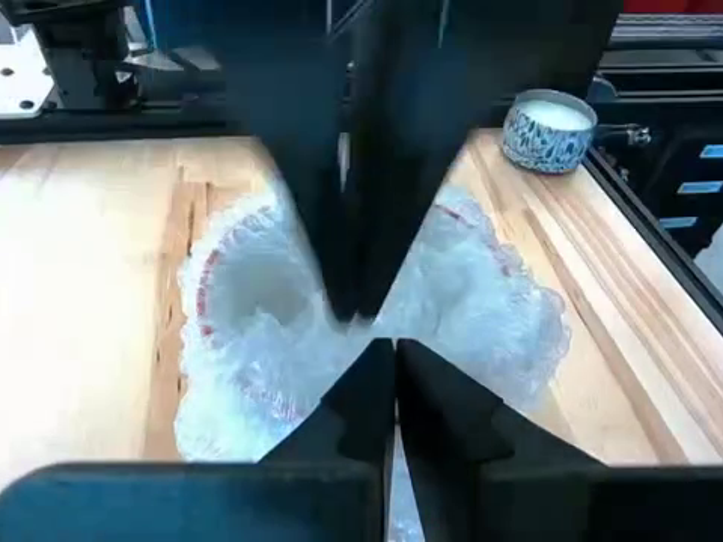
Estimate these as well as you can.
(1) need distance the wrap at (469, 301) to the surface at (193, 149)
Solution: roughly 280 millimeters
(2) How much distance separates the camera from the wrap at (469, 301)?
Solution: roughly 130 millimeters
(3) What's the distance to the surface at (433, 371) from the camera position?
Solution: roughly 87 millimeters
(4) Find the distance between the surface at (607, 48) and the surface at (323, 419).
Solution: roughly 512 millimeters
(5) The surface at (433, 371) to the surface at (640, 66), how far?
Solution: roughly 465 millimeters
